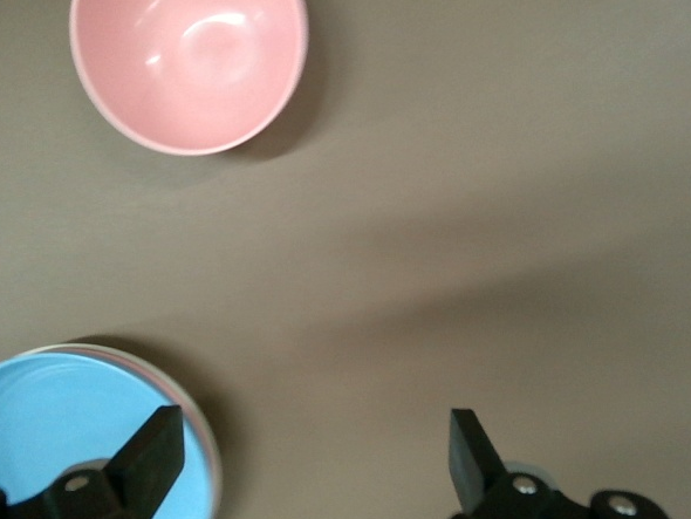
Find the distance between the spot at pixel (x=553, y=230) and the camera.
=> Roughly 31.9 centimeters.
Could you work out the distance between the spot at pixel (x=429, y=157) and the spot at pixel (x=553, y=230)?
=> Roughly 10.2 centimeters.
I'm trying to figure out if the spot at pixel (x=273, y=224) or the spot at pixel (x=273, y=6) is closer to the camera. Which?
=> The spot at pixel (x=273, y=6).
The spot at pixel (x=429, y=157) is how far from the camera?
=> Roughly 31.6 centimeters.
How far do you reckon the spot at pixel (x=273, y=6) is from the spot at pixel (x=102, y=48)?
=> Roughly 10.9 centimeters.
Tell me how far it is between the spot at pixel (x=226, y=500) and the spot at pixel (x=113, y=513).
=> Roughly 31.0 centimeters.
